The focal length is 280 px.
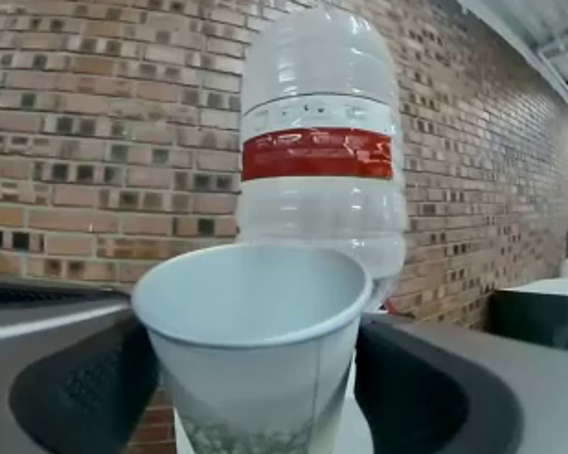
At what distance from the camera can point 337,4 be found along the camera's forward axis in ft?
2.867

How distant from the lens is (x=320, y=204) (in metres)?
0.295

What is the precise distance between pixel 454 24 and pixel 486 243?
1.282 meters

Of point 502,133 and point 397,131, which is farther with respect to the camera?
point 502,133

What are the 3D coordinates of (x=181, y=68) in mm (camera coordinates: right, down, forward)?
(-281, -430, 645)

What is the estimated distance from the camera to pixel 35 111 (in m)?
0.488

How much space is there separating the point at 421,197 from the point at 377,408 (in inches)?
44.55

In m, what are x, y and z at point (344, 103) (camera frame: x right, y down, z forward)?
(0.070, -0.135, 0.287)

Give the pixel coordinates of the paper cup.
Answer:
(249, 331)

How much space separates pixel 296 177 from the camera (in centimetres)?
29.6

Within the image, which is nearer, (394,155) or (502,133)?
(394,155)

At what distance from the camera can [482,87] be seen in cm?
135.6

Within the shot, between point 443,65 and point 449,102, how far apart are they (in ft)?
0.689

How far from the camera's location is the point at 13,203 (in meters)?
0.487

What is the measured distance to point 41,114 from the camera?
49.6 cm

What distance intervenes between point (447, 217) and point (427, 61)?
739 mm

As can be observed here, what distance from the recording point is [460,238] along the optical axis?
1204 millimetres
